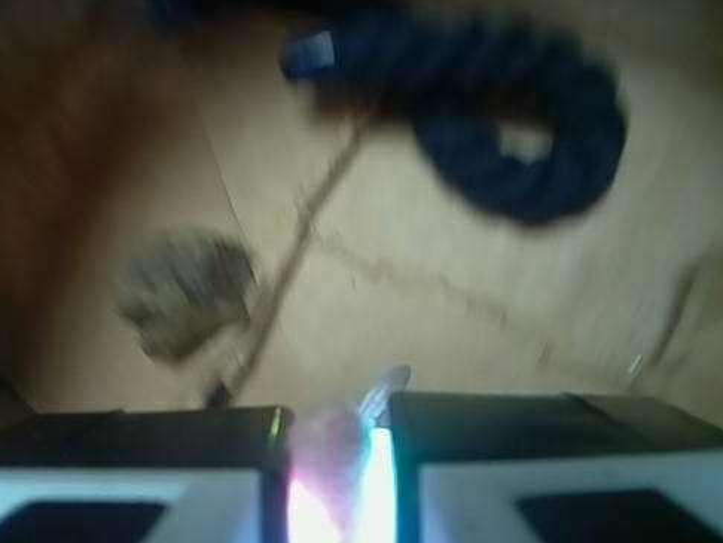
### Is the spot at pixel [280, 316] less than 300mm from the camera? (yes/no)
Yes

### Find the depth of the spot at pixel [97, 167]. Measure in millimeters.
About 164mm

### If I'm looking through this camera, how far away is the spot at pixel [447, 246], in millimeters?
About 143mm

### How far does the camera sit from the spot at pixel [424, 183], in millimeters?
About 145mm

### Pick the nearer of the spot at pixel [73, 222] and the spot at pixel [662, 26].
The spot at pixel [662, 26]

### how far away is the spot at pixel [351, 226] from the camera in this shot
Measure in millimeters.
About 148mm

